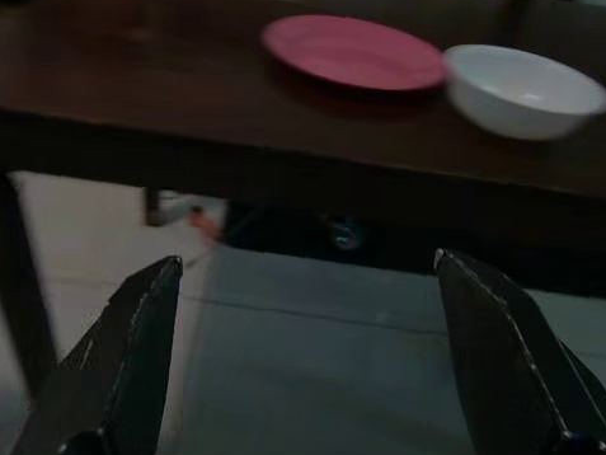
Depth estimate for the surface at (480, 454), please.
About 90 millimeters.
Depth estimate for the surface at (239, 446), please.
About 869 millimeters.
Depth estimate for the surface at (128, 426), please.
About 74 millimeters.
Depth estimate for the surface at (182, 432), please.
About 872 millimeters.
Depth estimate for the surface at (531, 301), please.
About 88 millimeters.
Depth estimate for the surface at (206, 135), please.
About 385 millimeters.
